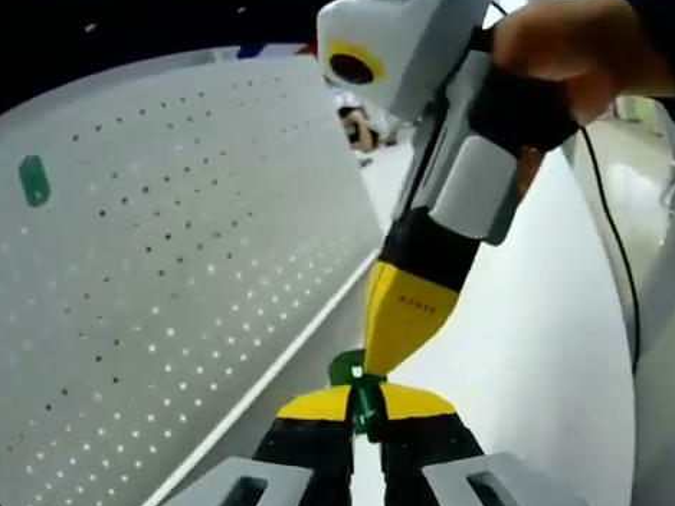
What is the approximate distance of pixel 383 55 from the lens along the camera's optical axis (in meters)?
0.105

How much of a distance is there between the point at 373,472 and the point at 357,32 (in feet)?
0.913

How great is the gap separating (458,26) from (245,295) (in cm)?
31.9

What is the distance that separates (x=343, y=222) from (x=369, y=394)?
387mm

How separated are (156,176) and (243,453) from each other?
0.287 m

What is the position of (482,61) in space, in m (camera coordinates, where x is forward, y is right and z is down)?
(0.083, 0.050, -0.067)

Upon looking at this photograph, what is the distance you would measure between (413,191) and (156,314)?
0.831 feet

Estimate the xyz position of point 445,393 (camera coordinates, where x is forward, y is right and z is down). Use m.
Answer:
(0.237, 0.093, 0.125)

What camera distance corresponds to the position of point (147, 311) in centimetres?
24.4

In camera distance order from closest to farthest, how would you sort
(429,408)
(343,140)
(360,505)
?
(429,408) < (360,505) < (343,140)

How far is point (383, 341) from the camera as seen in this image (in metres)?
0.106

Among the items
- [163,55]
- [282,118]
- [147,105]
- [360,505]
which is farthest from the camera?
[163,55]

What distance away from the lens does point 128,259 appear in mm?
233

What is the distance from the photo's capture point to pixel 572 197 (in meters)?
0.418

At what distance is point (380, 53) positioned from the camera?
0.105 metres

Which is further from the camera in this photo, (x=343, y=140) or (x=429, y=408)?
(x=343, y=140)

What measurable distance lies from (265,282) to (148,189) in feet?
0.567

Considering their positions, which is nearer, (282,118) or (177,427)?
(177,427)

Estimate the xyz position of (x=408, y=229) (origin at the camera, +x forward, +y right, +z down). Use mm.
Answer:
(98, 23, -8)

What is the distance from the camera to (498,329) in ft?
0.893

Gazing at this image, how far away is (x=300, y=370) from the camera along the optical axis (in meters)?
0.345

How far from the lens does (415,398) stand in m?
0.087

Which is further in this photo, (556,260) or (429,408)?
(556,260)
